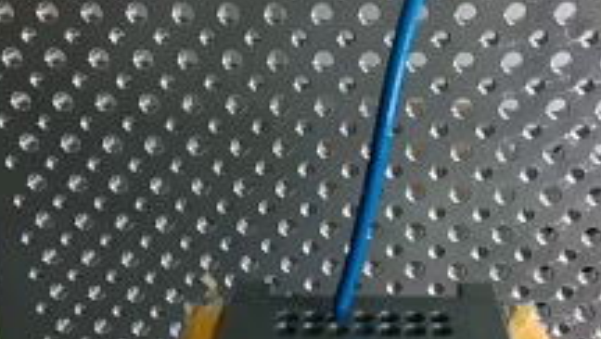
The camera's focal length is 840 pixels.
### Under 60 centimeters from the camera, pixel column 70, row 34? Yes or no?
Yes.

### Estimate the distance from the camera to pixel column 207, row 170. Answer in cm.
39.1 centimeters.

### Distance, pixel column 204, row 18 to pixel column 207, row 170? Answer in cm.
7.0 centimeters.

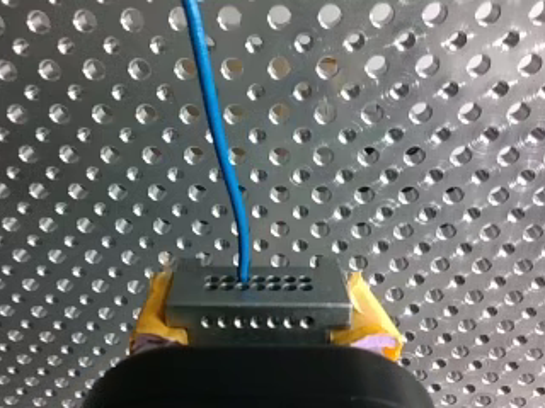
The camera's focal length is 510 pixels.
### Under 9 centimeters from the camera, the dark grey connector located at column 258, row 289? Yes or no?
No.

### Estimate the distance from the camera to the perforated table located at column 440, row 170. Answer in cm.
23.8 centimeters.

### Distance, the perforated table located at column 440, row 170 to the dark grey connector located at column 258, row 289? Answer in cm.
14.8 centimeters.

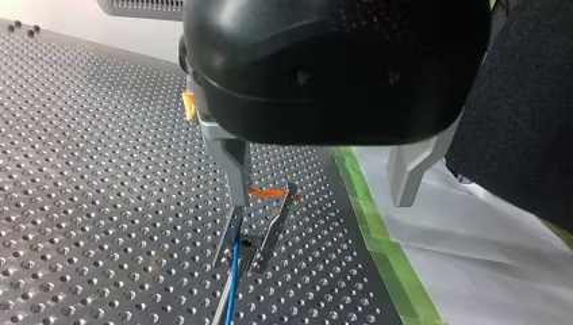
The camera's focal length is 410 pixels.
### Under 60 centimeters from the camera, pixel column 375, row 280? Yes or no?
Yes.

### Estimate the distance from the camera to pixel column 306, row 224. Answer in cm.
49.0 centimeters.

### Distance, pixel column 306, row 224 to pixel column 302, row 178? Answer in cm.
10.8 centimeters.

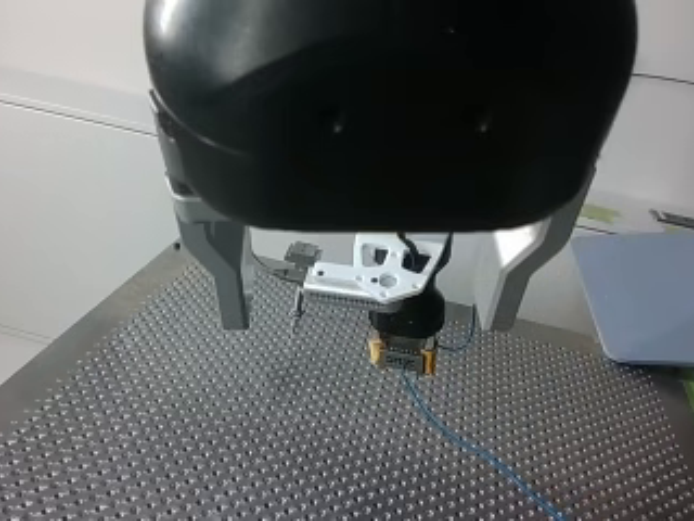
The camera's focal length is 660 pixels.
### Under 30 centimeters from the camera, the connector located at column 402, row 354? Yes or no?
No.

### Estimate the distance from the camera to pixel column 120, row 31. Answer in cm.
169.6 centimeters.

### Distance, the connector located at column 402, row 354 to pixel column 660, row 224? Answer in cm.
109.4 centimeters.

